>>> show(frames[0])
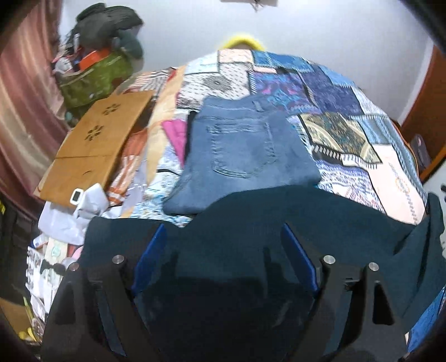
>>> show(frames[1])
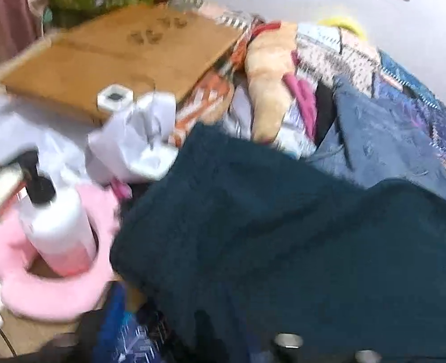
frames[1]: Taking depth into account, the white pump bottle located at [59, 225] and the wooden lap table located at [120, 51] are thirty-eight centimetres apart.
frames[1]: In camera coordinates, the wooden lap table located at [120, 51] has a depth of forty-six centimetres.
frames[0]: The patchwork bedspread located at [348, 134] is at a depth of thirty-three centimetres.
